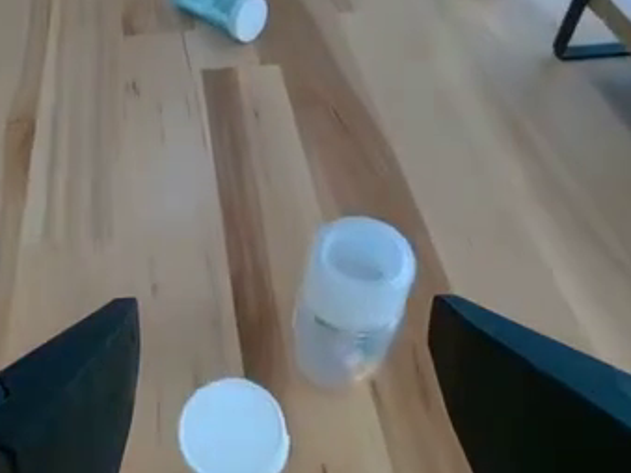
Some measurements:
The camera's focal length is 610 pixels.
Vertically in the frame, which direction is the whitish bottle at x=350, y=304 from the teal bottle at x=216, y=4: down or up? Down
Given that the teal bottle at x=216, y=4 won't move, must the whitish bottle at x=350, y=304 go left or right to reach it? Left
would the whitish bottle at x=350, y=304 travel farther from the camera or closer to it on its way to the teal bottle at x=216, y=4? Farther
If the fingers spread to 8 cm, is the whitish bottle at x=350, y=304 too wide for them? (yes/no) No
